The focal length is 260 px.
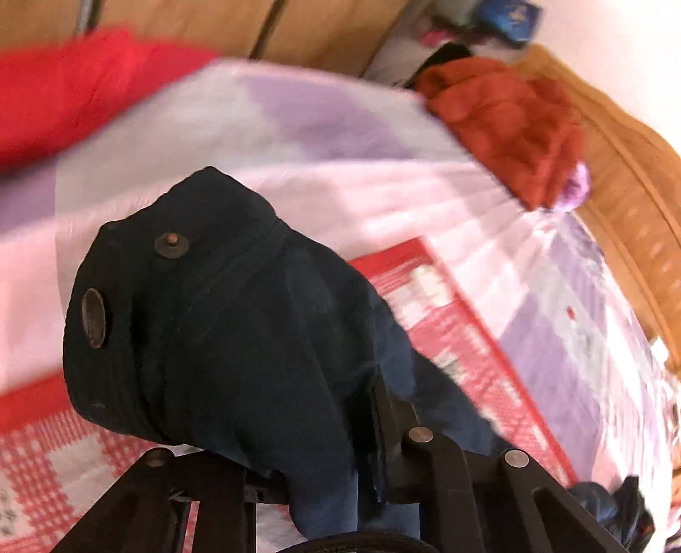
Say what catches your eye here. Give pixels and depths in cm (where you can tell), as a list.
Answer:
- red checked blanket [451, 323]
- navy jacket [221, 315]: 8.0 cm

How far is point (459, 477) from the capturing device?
5.4 cm

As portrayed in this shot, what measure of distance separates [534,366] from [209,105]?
1.613ft

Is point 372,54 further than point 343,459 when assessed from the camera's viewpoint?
Yes

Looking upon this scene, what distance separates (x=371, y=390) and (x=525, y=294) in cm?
38.2

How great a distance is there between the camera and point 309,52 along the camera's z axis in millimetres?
1094

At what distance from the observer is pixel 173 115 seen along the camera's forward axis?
217 mm

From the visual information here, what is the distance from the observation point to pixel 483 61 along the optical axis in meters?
0.62

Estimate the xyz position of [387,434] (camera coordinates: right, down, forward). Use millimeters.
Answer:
(15, 43, 75)

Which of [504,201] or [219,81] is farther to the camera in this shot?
[504,201]

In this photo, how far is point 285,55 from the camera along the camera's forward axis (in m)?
1.04

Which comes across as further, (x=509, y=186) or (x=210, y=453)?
(x=509, y=186)

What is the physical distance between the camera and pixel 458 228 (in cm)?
35.7

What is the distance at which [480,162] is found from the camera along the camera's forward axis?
0.59m

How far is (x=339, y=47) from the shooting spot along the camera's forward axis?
115.2 centimetres

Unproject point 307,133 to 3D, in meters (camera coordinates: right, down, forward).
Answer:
(-0.034, -0.177, 0.306)

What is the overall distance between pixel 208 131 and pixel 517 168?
692 millimetres
